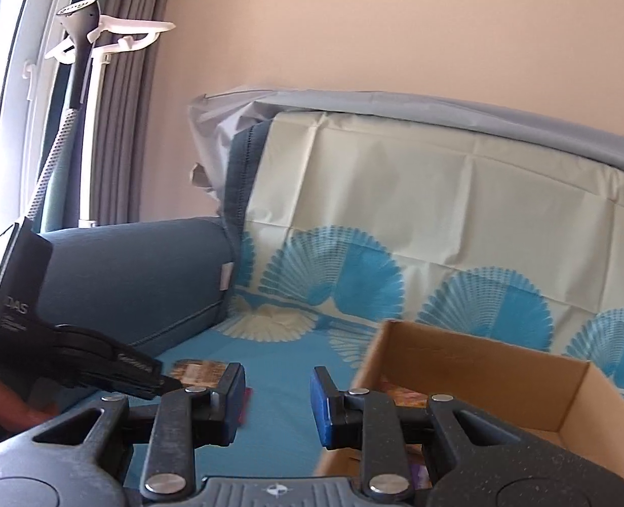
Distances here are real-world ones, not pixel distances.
> Work out how far the spot at x=134, y=207 is from the spot at x=1, y=359.
98.0 cm
> Work out how far the snack bar at x=198, y=371 is from the box at x=581, y=401.
47.4 cm
> Work out how far the spot at x=282, y=434 is from the garment steamer at x=79, y=47.
85.6 cm
> Work out how far the spot at x=541, y=73 is from the spot at x=503, y=226.
44.5 cm
> Work out how far the spot at x=492, y=430 is from the spot at x=502, y=220.
63.4 cm
